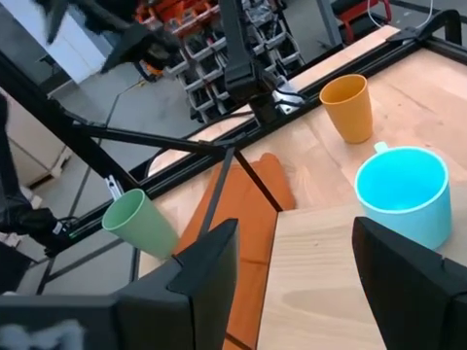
### how far left or right do the fingers have to go to be in line with the light blue mug seen at (x=403, y=176)
Reply in plain English.
Probably 14.1 cm to the right.

### Quick one: fingertip distance to the matte orange plastic cup seen at (x=344, y=107)? Reply in plain English.
Something like 43.4 cm.

### Teleop check — nudging the hand 9 cm forward, would it still be short of the light blue mug seen at (x=403, y=176)?
Yep

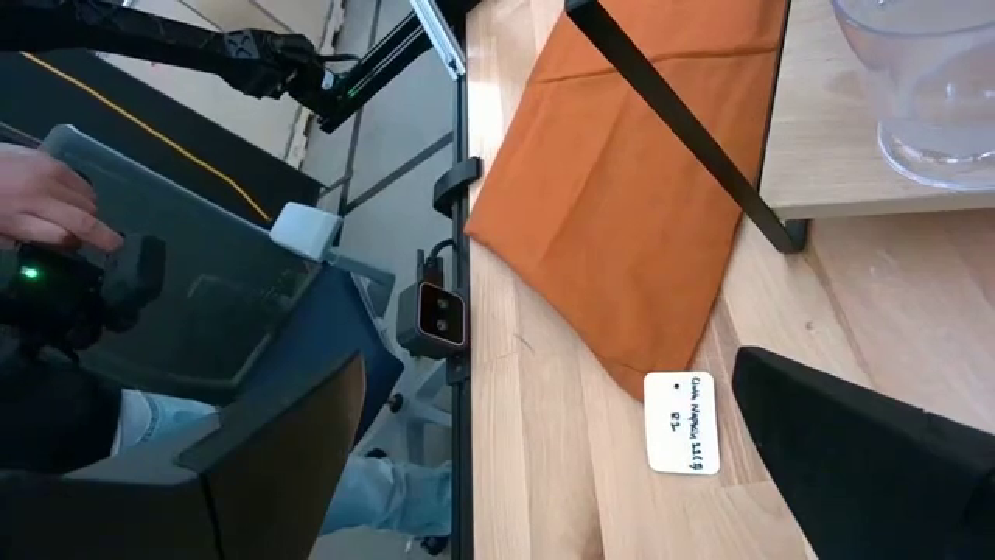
### how far left or right do the fingers have to go to be in line with the orange-brown sheet seen at (x=607, y=215)
Reply in plain English.
Probably 6.0 cm to the right.

### Quick one: fingertip distance to the white label seen at (x=678, y=394)? Reply in plain English.
Something like 17.1 cm.

### Teleop check — nudging the hand 48 cm forward, would it still be short of the orange-brown sheet seen at (x=607, y=215)?
Nope

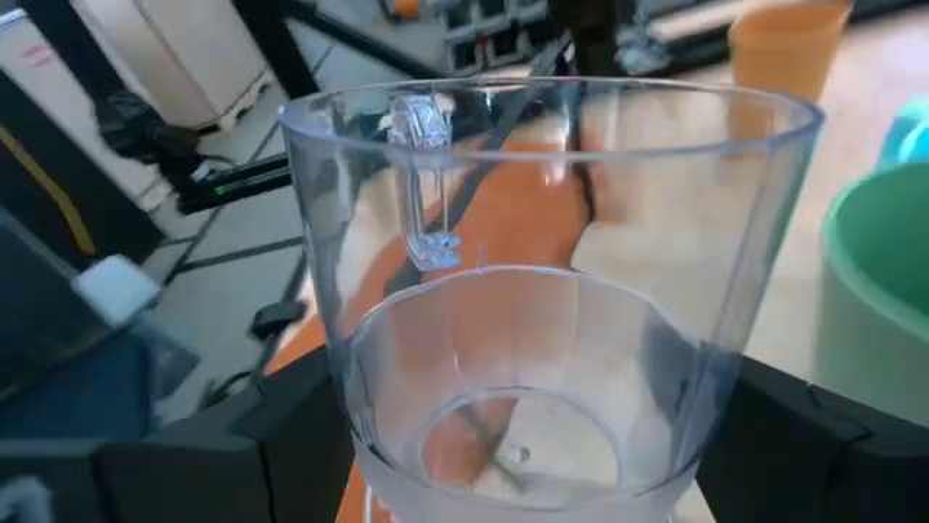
### how far left or right do the fingers have to go to be in line with the green cup seen at (x=873, y=334)
Reply in plain English.
Probably 10.6 cm to the right.

### Teleop check — nudging the hand 1 cm forward, would it still be short of the green cup seen at (x=873, y=334)?
Yep

